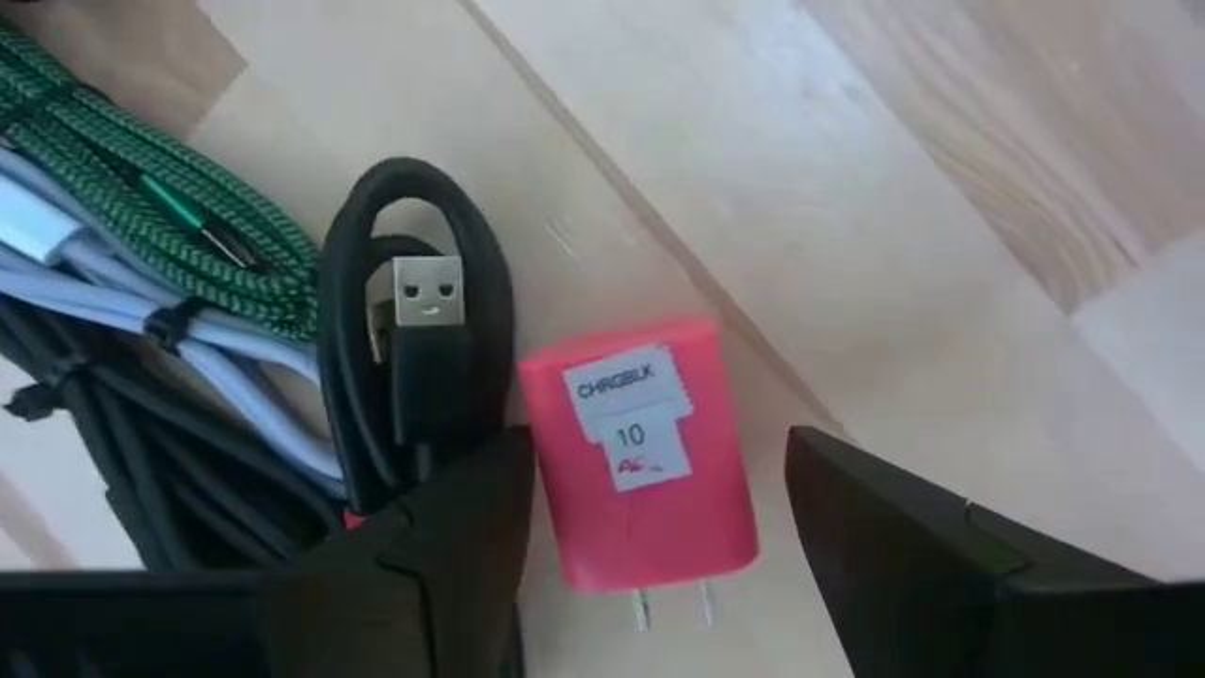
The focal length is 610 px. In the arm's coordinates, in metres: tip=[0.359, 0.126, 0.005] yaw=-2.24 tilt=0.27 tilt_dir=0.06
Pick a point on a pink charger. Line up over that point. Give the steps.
Pink charger: at (637, 458)
Where the gripper would land: (663, 447)
Error right in the image ≈ -0.004 m
Error up in the image ≈ 0.003 m
Image right, in the arm's axes = (cos(yaw), sin(yaw)) = (cos(-2.24), sin(-2.24)) = (-0.620, -0.784)
Image up, in the arm's axes = (-sin(yaw), cos(yaw)) = (0.784, -0.620)
Move = error right × image right + error up × image up = -0.004 × (-0.620, -0.784) + 0.003 × (0.784, -0.620) = (0.005, 0.001) m
Target = tip + move = (0.359, 0.126) + (0.005, 0.001) = (0.364, 0.127) m
Length of the move = √(0.005² + 0.001²) = 0.005 m
Lined up to begin with (within 0.02 m)? 0.005 < 0.02, so yes
